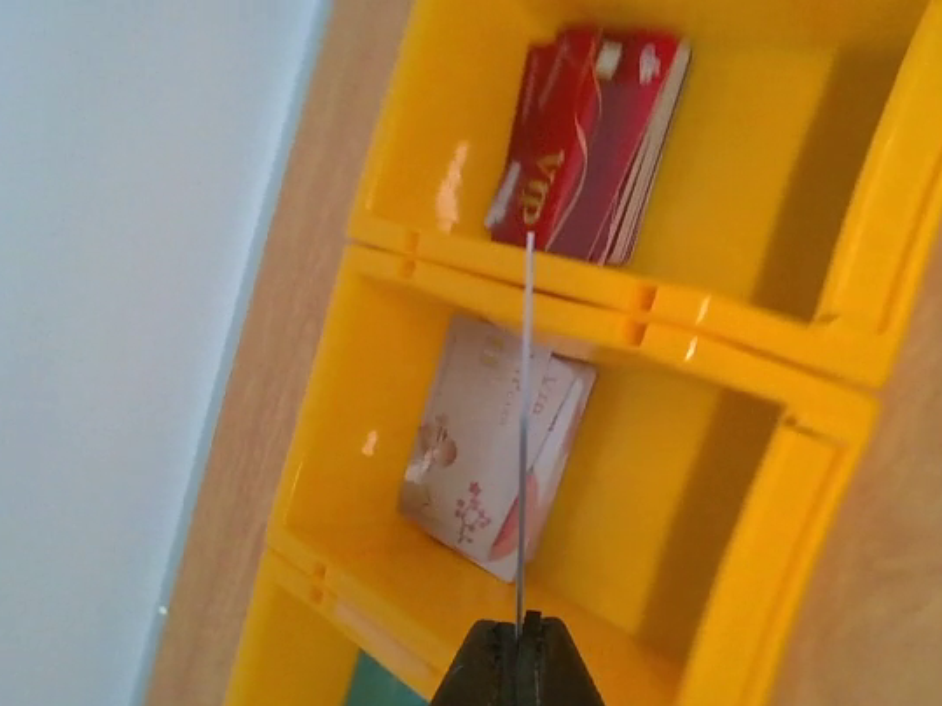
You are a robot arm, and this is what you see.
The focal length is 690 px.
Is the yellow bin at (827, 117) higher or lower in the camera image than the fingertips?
higher

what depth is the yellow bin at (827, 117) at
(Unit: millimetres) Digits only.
231

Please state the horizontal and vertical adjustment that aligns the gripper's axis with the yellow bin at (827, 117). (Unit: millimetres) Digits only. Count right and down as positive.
(103, -62)

